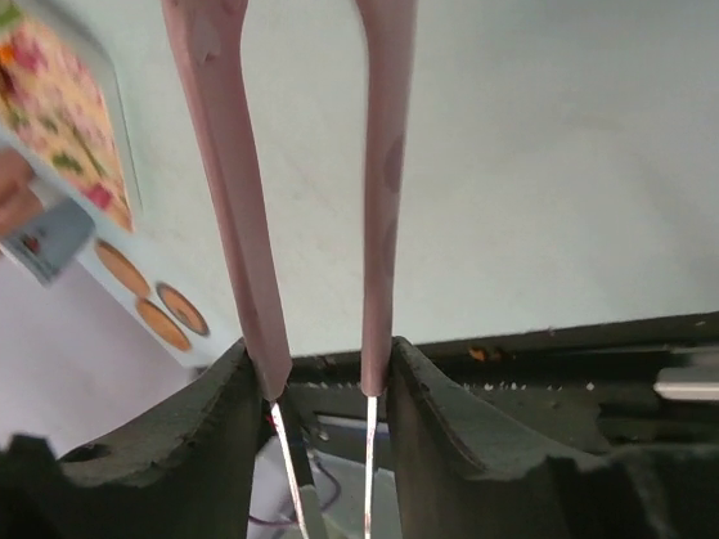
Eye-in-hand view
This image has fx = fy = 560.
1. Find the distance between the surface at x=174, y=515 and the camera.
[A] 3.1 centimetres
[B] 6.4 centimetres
B
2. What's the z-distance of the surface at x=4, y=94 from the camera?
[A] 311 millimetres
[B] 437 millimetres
B
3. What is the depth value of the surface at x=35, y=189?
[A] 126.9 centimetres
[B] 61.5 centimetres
B
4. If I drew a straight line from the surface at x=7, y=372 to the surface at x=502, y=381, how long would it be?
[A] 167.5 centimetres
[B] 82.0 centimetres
B
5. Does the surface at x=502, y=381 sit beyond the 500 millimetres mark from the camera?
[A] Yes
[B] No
B
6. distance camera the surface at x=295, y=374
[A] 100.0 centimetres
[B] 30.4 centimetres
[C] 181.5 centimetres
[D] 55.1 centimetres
D
